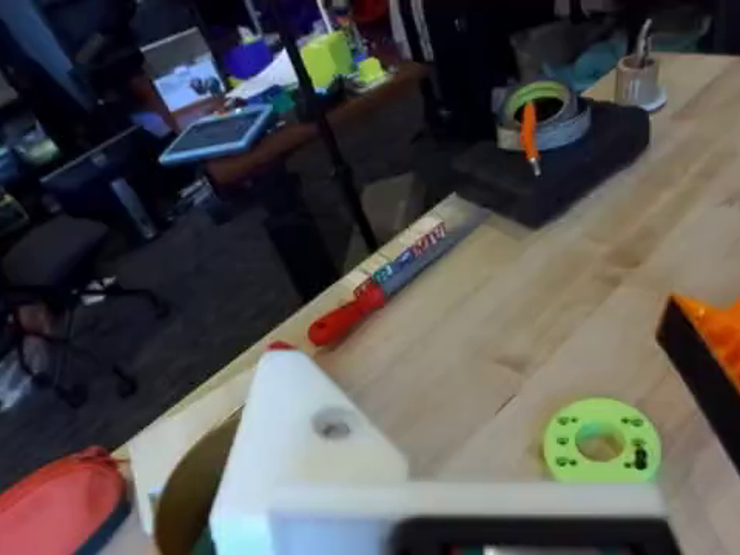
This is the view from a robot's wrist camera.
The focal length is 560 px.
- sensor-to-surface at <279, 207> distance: 1.70 metres
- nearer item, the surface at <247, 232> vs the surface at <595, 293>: The surface at <595, 293>
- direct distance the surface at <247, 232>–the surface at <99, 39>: 1.34 metres
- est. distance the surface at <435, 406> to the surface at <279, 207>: 1.25 metres
